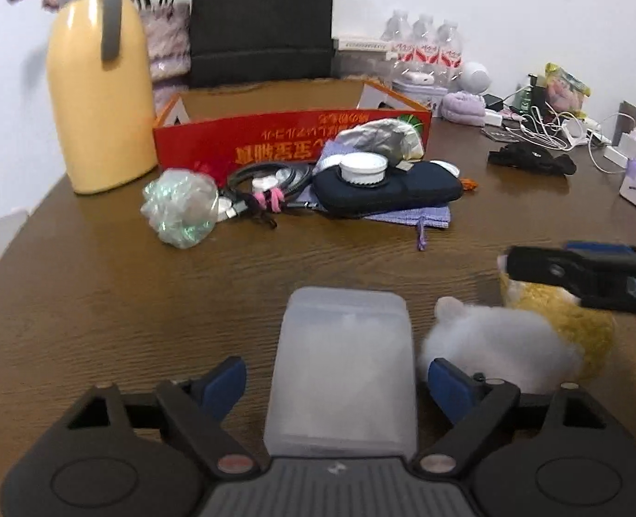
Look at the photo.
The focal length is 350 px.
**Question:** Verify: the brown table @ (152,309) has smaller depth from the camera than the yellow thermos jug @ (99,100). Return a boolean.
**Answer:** True

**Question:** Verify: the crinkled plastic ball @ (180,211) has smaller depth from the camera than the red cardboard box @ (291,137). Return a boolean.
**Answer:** True

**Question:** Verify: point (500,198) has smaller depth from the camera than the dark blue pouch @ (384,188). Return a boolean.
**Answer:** False

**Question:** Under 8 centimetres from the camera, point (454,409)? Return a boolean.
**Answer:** False

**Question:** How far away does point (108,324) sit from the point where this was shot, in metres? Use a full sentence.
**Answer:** In this image, the depth of point (108,324) is roughly 0.206 metres.

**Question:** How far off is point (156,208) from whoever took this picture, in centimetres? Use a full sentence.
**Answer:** The distance between the lens and point (156,208) is 25.2 centimetres.

